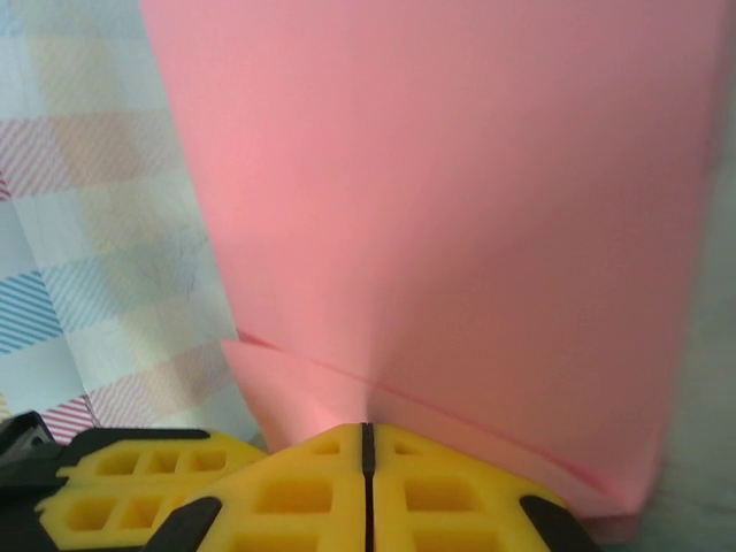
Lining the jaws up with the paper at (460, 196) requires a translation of 1.2 centimeters to the right and 5.5 centimeters up.
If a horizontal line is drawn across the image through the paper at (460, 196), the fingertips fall below it.
